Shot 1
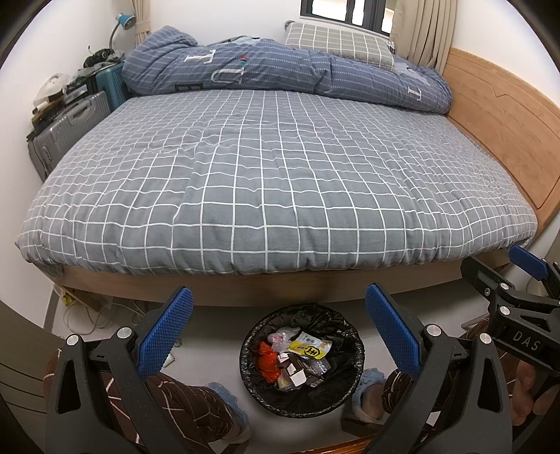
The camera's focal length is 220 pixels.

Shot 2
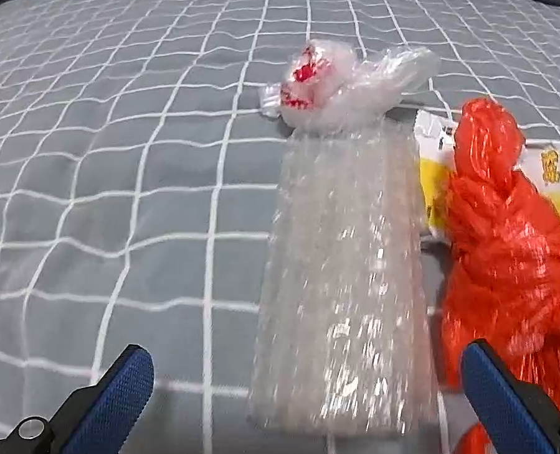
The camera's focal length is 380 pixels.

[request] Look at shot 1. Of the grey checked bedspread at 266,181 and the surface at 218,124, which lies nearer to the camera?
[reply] The grey checked bedspread at 266,181.
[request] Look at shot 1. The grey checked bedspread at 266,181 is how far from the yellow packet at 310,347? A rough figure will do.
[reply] 17 in.
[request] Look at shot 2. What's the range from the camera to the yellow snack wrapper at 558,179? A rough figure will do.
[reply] 7 in.
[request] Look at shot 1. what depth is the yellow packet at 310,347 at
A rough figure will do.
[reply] 20 in.
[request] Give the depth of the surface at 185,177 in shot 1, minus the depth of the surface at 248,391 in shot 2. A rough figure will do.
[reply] 9 in.
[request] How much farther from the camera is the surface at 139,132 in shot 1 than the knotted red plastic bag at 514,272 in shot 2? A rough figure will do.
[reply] 16 in.
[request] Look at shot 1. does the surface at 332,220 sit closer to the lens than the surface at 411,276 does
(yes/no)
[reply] Yes.
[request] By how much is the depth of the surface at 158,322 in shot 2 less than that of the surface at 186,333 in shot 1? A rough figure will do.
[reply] 20 in.
